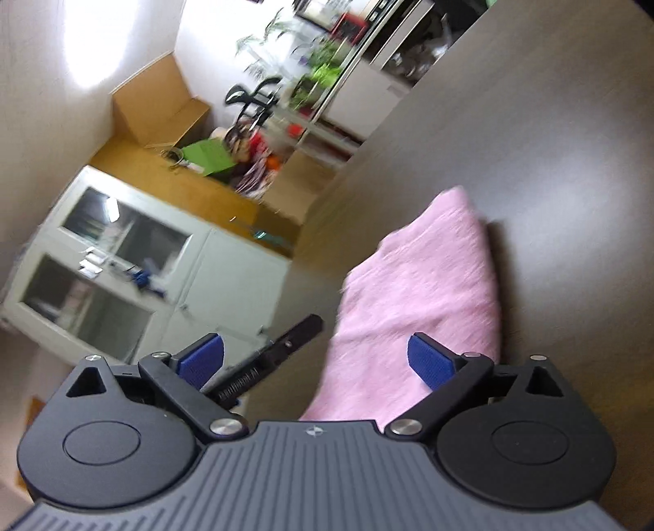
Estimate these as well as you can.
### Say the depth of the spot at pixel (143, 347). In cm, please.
Roughly 104.5 centimetres.

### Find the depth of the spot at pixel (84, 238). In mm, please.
Roughly 1082 millimetres.

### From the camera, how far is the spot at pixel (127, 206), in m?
Roughly 1.204 metres.

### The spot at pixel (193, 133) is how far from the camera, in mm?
Roughly 2111 millimetres.

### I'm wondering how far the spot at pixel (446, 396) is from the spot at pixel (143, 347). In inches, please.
Roughly 49.3 inches.

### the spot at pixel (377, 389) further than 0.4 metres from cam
Nope.

